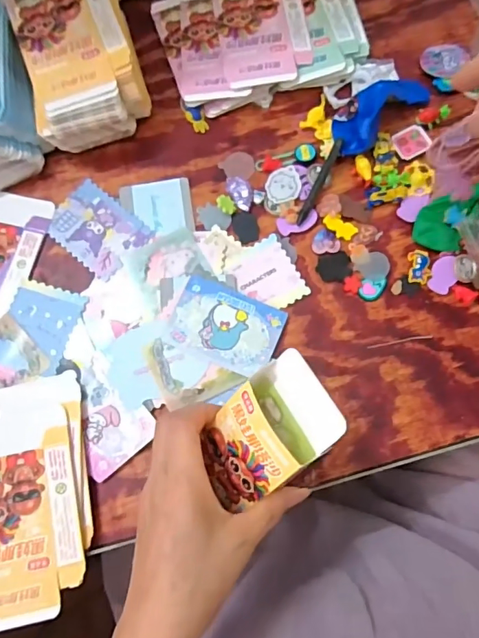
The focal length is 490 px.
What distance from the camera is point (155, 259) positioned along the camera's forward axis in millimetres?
429

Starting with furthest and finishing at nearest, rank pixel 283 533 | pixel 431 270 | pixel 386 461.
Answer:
pixel 283 533
pixel 431 270
pixel 386 461

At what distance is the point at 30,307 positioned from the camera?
1.420 feet

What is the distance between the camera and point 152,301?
41.9 cm

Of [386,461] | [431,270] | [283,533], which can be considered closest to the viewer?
[386,461]

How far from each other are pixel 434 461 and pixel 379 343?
0.145 metres

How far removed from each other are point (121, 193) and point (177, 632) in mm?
354

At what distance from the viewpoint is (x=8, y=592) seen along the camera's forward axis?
357mm

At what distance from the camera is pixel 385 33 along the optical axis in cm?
48.4

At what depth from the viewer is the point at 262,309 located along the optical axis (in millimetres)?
411

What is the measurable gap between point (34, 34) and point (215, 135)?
166 mm

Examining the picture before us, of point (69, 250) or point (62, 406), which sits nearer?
point (62, 406)

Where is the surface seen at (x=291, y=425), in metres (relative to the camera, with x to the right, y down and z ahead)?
(0.034, 0.070, 0.313)

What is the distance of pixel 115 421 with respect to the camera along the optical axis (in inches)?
15.59

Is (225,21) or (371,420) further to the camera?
(225,21)

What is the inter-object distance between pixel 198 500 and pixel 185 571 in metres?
0.039

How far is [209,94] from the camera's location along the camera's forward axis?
1.522 feet

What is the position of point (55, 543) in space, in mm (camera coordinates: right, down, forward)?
(-134, 165, 361)

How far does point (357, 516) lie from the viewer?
44.5 cm

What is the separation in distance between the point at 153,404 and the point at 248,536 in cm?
14.1

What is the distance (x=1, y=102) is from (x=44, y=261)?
13.1cm

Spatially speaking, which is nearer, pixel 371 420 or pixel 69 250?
pixel 371 420

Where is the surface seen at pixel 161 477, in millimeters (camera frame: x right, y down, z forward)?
(-47, 98, 299)
